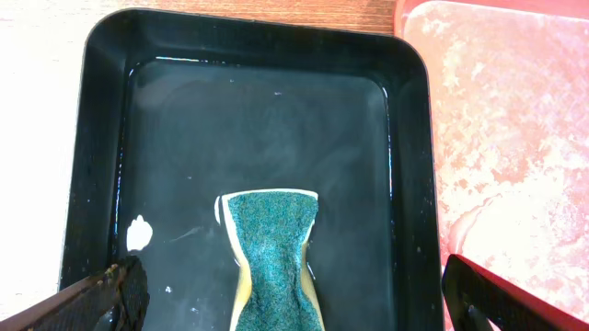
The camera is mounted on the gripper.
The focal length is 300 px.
Does the sponge lie on the left-hand or right-hand side of the gripper? Return JSON.
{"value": "left"}

Where does the black tray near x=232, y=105 sit laterally compared with the fingertips? In cm, please. Return JSON. Use signs: + is right.
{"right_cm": -4.0}

Would the gripper still be short of the black tray after advancing 6.6 cm in the direction it points? Return JSON.
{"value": true}

How far ahead of the fingertips is the sponge, measured along the gripper's pointing direction? In cm, please. Return JSON.
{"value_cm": 6.1}

